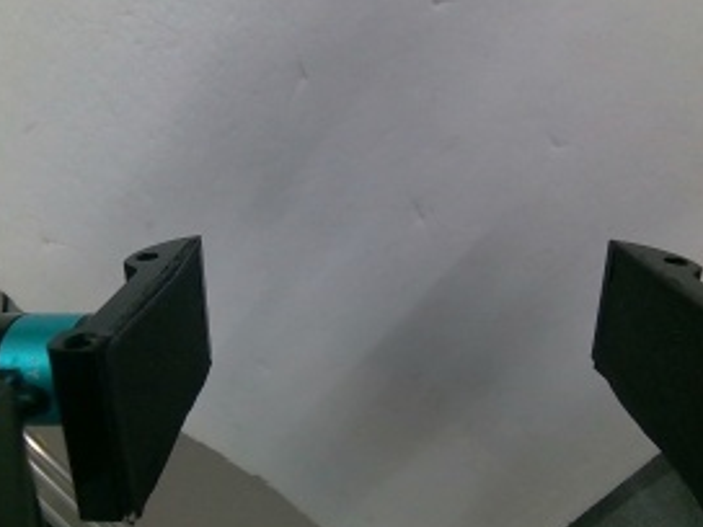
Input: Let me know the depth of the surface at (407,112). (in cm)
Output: 13.5 cm.
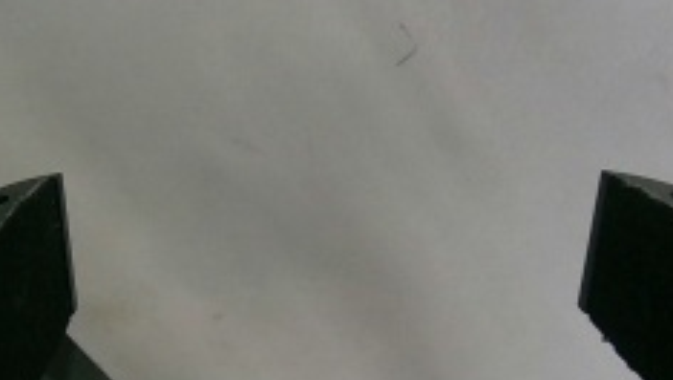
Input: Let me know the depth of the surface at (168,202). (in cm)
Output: 13.2 cm.
